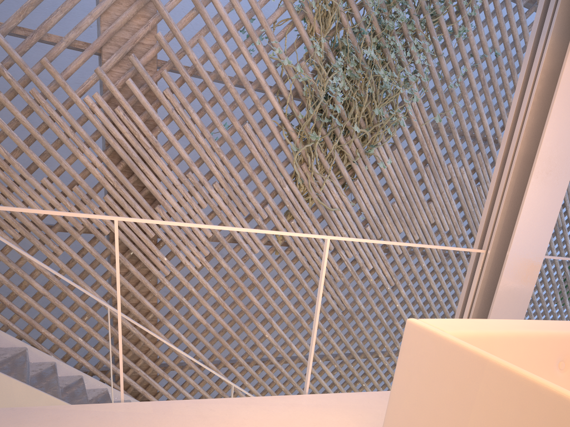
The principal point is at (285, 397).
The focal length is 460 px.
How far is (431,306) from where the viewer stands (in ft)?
11.4

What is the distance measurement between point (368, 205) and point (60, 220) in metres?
1.78

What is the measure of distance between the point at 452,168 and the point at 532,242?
6.43 feet

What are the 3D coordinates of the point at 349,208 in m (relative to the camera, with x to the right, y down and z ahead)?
(0.40, -1.17, 2.84)

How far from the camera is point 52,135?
3299 millimetres

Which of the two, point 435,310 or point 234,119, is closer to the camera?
point 234,119

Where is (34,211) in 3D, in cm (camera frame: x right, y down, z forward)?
(-57, -42, 103)

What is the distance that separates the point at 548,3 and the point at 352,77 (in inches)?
57.0

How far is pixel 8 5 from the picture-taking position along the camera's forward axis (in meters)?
2.94

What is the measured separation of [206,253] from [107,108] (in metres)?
0.79

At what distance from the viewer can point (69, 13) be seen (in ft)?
10.0

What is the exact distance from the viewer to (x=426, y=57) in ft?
8.75

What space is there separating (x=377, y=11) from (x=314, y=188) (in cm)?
89

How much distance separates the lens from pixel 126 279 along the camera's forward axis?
2.49m

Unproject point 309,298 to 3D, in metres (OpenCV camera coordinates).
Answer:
(0.24, -0.98, 4.51)

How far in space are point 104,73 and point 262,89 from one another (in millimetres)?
815

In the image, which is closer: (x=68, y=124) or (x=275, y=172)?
(x=275, y=172)

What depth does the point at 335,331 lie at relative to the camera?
319 cm

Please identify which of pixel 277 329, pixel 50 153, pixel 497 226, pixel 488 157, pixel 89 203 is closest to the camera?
pixel 497 226

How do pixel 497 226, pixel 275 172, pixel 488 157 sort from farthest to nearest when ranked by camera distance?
1. pixel 488 157
2. pixel 275 172
3. pixel 497 226

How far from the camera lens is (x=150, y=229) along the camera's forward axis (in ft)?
7.83

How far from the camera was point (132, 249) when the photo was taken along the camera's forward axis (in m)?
2.39

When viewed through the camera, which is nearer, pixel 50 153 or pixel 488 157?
pixel 50 153
